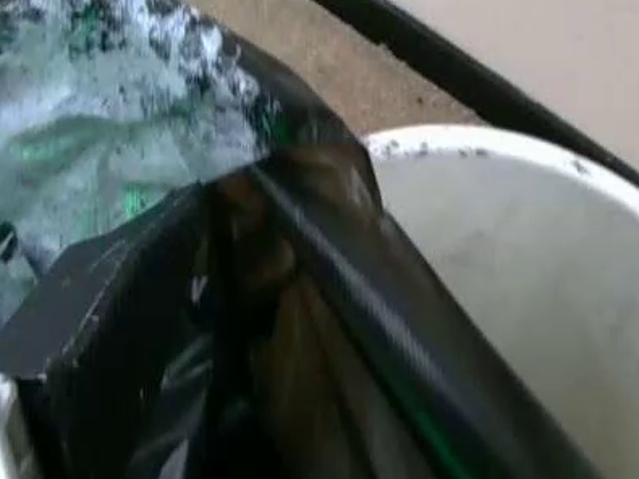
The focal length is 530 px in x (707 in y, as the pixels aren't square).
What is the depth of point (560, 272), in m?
0.258
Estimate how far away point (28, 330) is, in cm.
7.3
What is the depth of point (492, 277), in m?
0.272
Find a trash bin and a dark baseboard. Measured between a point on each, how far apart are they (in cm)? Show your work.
Trash bin: pixel (565, 266), depth: about 25.6 cm
Dark baseboard: pixel (439, 60), depth: about 63.2 cm
Difference across the image: about 14.3 cm
Depth difference = 63.2 - 25.6 = 37.6 cm
Total distance = sqrt(difference across the image^2 + depth difference^2) = sqrt(14.3^2 + 37.6^2) = 40.2 cm
